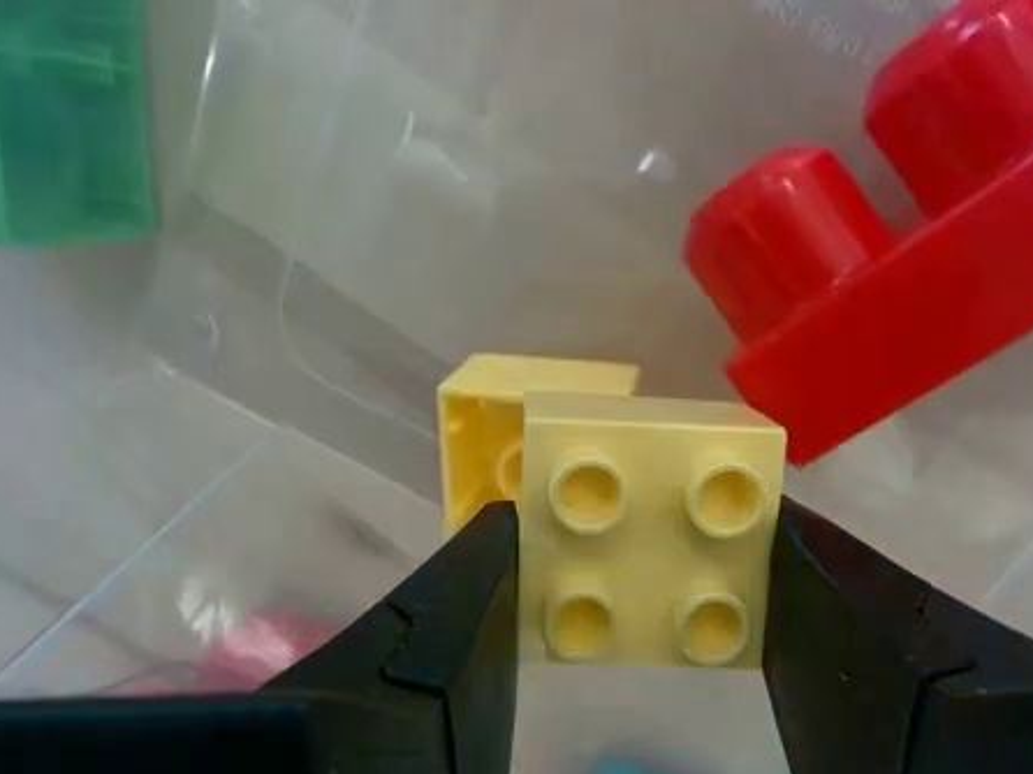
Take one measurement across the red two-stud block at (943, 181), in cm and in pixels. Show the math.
True size ≈ 4.2 cm
Endpoints: (879, 74), (1032, 328)
Size in the image = √((1032 − 879)² + (328 − 74)²) = 297 px
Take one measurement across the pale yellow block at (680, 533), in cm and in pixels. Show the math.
True size ≈ 3.1 cm
Endpoints: (520, 525), (773, 538)
Size in the image = √((773 − 520)² + (538 − 525)²) = 253 px
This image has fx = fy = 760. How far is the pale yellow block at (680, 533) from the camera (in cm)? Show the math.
Distance = focal length × true size ÷ size in the image = 760 × 3.1 ÷ 253 = 9.3 cm
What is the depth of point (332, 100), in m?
0.140
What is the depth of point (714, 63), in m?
0.127
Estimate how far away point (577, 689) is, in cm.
17.1
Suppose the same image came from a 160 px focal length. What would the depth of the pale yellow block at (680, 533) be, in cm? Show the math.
Distance = focal length × true size ÷ size in the image = 160 × 3.1 ÷ 253 = 2.0 cm
